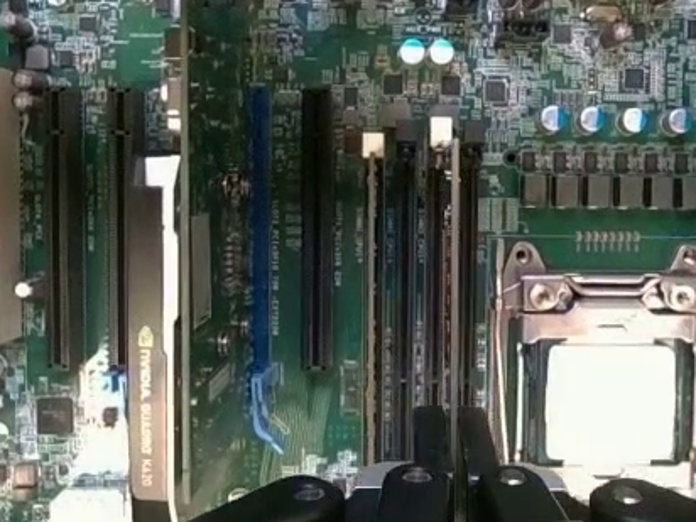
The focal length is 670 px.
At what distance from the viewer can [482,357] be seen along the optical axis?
8.61 inches

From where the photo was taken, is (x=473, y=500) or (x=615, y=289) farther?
(x=615, y=289)

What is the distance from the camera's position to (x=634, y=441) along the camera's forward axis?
214mm

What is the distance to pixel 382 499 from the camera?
0.337 ft

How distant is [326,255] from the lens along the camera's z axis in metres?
0.218

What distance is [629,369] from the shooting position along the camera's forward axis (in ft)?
0.694

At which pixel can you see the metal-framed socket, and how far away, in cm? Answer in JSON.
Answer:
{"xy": [612, 370], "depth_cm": 21.2}

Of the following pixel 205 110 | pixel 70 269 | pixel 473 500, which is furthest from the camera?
pixel 70 269

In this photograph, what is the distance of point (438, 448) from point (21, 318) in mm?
157

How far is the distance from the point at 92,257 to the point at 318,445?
0.318 ft

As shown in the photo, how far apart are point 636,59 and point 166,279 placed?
0.162 m

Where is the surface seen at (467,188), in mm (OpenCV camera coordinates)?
(38, -23, 211)

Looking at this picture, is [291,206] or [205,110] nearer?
[205,110]

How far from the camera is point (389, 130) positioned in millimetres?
210

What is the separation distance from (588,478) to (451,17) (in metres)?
0.158

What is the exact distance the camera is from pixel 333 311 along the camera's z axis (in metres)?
0.222

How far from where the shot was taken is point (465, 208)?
0.698 ft

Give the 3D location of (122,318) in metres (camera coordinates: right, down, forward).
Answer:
(-0.071, 0.018, 0.217)

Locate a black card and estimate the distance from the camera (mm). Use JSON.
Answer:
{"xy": [151, 337], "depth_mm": 154}
